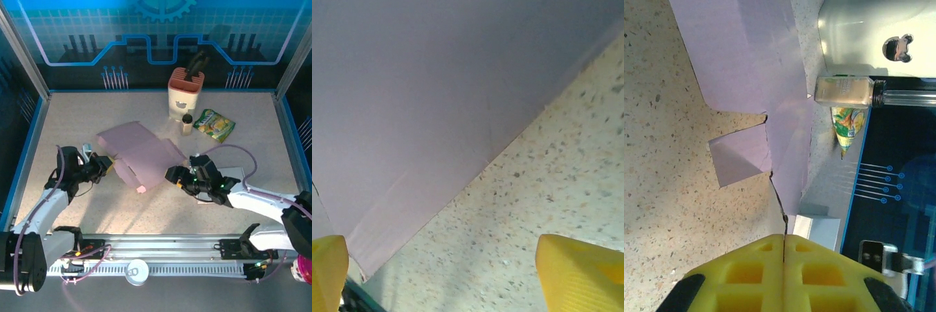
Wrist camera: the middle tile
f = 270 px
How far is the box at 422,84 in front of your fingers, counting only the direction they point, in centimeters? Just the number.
7

